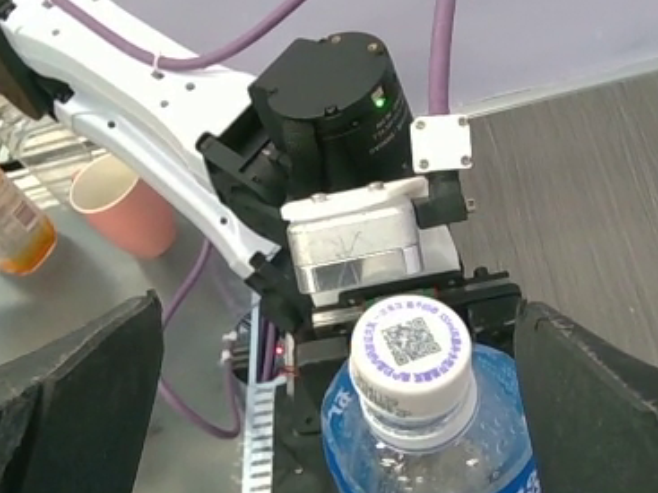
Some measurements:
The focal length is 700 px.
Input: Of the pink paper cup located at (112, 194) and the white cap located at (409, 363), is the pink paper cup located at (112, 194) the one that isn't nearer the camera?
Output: yes
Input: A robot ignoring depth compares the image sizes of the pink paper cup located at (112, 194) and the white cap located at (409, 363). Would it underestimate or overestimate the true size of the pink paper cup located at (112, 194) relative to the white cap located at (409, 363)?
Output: underestimate
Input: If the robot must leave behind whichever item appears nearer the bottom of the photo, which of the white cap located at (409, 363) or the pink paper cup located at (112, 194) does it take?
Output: the pink paper cup
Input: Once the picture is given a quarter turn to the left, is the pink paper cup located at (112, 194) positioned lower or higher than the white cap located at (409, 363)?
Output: lower
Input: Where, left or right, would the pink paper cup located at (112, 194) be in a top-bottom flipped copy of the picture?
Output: left
